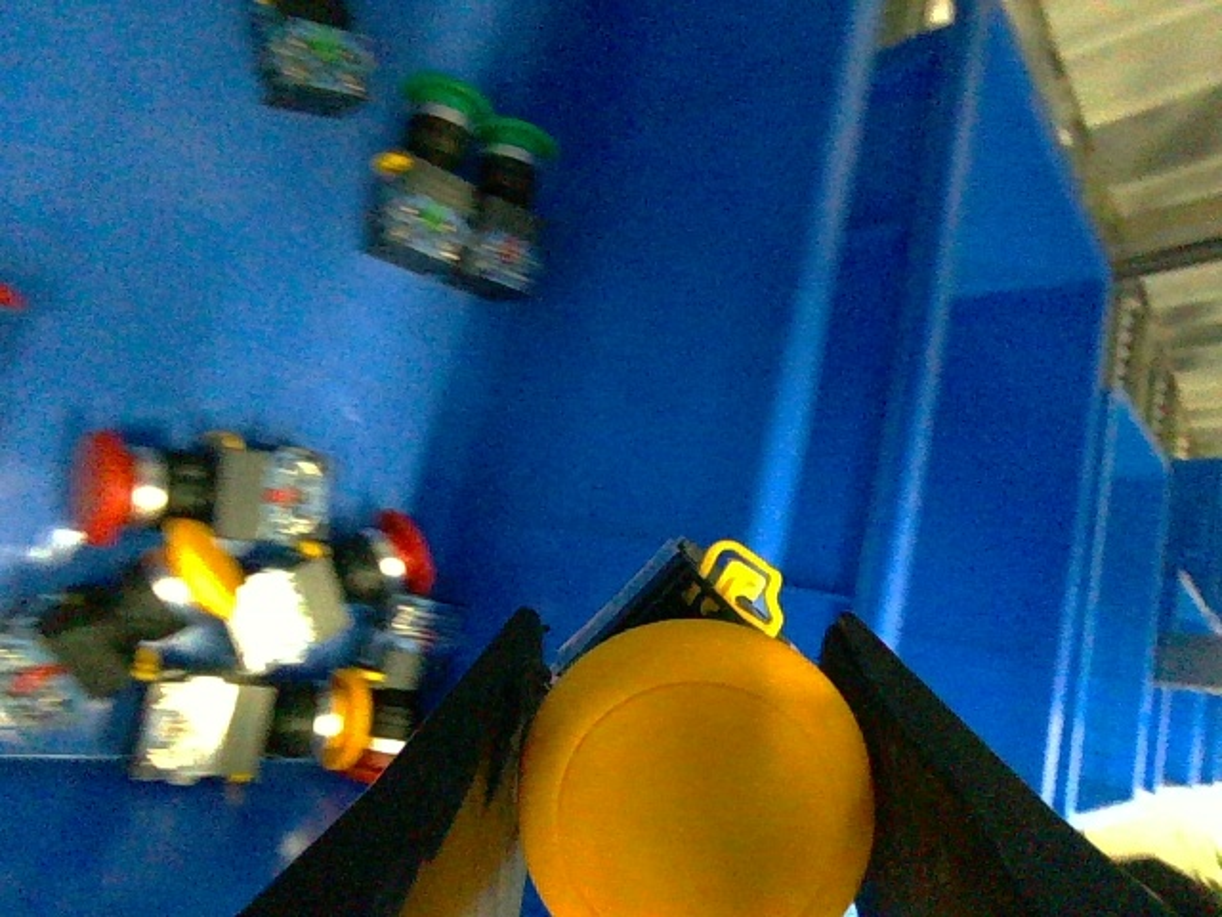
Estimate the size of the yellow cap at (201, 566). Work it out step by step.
True span ≈ 3.5 cm
Edges: (167, 524), (234, 607)
Span in pixels = √((234 - 167)² + (607 - 524)²) = 107 px
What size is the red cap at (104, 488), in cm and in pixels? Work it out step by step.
True span ≈ 3.7 cm
Edges: (104, 430), (104, 543)
Span in pixels = 543 - 430 = 113 px
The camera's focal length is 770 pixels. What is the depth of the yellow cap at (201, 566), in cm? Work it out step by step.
Depth = focal length × true span / span in pixels = 770 × 3.5 / 107 = 25.2 cm
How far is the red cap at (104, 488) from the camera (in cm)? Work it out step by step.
Depth = focal length × true span / span in pixels = 770 × 3.7 / 113 = 25.2 cm
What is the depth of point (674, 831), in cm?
7.4
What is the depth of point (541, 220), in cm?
35.5
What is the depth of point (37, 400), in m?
0.236
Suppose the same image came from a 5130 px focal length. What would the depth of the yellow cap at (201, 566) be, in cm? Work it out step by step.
Depth = focal length × true span / span in pixels = 5130 × 3.5 / 107 = 167.8 cm
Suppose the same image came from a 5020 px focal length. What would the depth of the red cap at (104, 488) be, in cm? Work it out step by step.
Depth = focal length × true span / span in pixels = 5020 × 3.7 / 113 = 164.4 cm
